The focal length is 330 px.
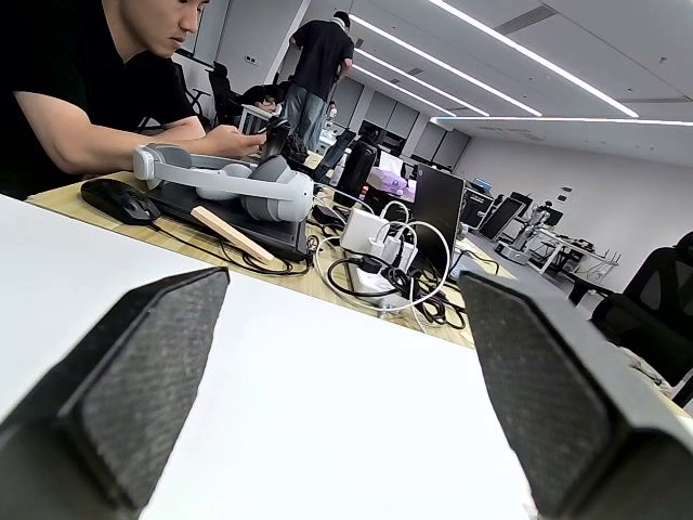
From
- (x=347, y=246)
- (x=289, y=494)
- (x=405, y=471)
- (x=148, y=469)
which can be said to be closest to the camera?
(x=148, y=469)

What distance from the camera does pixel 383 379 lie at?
35.4cm

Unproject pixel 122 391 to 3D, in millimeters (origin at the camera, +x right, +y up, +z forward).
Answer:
(-38, -21, 56)

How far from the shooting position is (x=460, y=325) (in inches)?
23.42

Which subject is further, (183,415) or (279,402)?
(279,402)

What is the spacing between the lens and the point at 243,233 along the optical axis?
0.510 metres

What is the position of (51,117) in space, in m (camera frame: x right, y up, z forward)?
(-0.453, 0.233, 0.500)

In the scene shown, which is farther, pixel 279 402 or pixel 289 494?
pixel 279 402

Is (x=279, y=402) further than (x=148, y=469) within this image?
Yes

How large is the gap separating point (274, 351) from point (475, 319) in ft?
0.871

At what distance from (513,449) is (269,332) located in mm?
300

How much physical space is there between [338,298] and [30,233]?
1.180ft

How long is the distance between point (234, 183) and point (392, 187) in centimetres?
77.9

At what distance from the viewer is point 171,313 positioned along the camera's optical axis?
70 millimetres

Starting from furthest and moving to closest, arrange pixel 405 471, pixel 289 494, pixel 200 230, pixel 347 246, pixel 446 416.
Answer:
pixel 347 246, pixel 200 230, pixel 446 416, pixel 405 471, pixel 289 494

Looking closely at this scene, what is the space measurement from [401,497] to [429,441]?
0.236 feet

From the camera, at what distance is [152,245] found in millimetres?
404

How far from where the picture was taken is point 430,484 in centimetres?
26.1

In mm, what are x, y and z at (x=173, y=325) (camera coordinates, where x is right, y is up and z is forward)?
(-37, -12, 71)

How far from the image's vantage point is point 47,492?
0.045m

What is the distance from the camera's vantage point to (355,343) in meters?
0.393

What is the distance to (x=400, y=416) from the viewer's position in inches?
12.39

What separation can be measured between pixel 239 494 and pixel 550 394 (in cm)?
20.6
